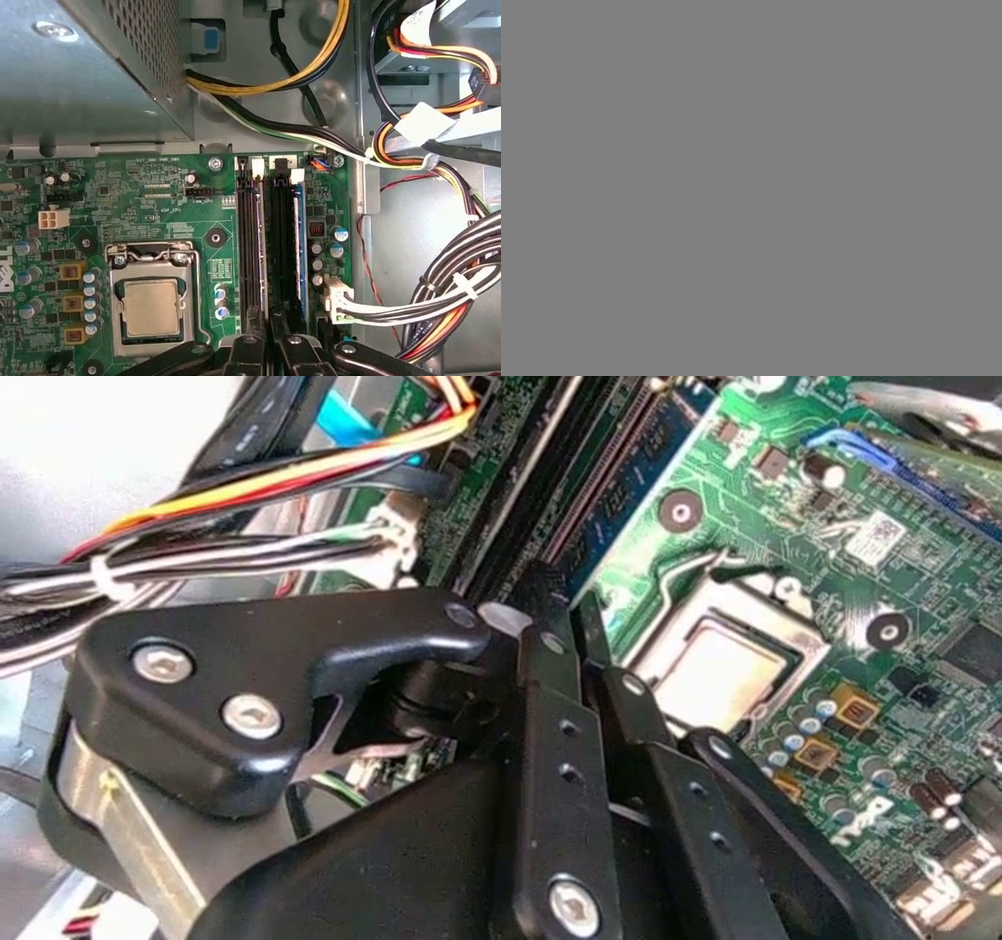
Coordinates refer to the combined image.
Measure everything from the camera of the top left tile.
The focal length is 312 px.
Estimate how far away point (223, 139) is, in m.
0.191
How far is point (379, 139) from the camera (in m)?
0.161
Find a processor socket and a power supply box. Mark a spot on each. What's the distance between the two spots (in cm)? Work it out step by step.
Processor socket: at (151, 308), depth ≈ 17.6 cm
Power supply box: at (78, 63), depth ≈ 6.7 cm
Gap in the image plane ≈ 9.6 cm
Depth gap = 17.6 - 6.7 = 10.9 cm
Distance = sqrt(gap in the image plane^2 + depth gap^2) = sqrt(9.6^2 + 10.9^2) = 14.5 cm
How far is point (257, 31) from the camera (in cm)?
19.2
